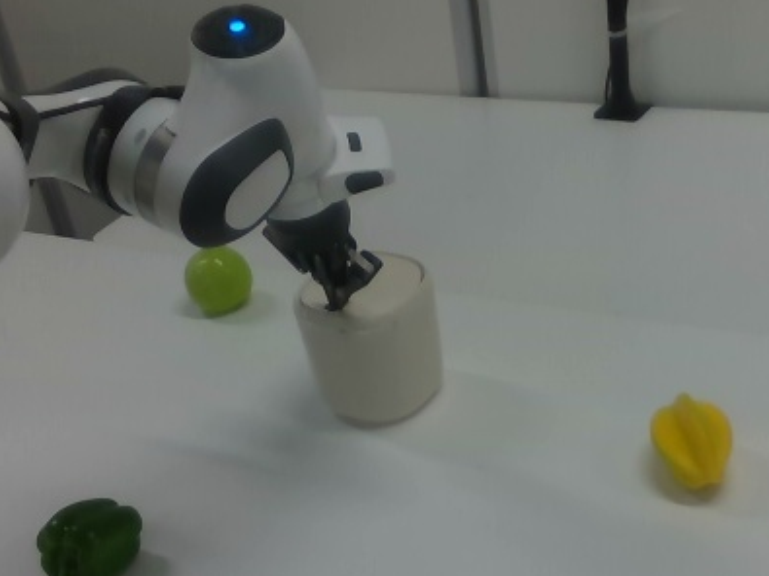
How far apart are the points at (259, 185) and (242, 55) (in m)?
0.096
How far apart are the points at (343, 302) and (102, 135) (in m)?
0.336
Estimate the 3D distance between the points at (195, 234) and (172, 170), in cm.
5.2
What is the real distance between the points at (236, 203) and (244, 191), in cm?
1.0
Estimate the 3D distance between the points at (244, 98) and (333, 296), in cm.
31.6
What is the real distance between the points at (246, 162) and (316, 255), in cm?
21.5
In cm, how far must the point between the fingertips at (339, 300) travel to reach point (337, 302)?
1.5
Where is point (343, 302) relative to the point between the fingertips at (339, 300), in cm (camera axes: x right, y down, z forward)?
0.6, 0.3, -1.9
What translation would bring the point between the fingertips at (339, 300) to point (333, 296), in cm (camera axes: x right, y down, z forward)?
-0.3, -0.3, -2.6
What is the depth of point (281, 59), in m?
0.873
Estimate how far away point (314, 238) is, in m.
1.035
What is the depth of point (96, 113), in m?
0.889
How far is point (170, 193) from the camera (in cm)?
86.0
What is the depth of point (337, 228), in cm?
104.4
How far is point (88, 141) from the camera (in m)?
0.889
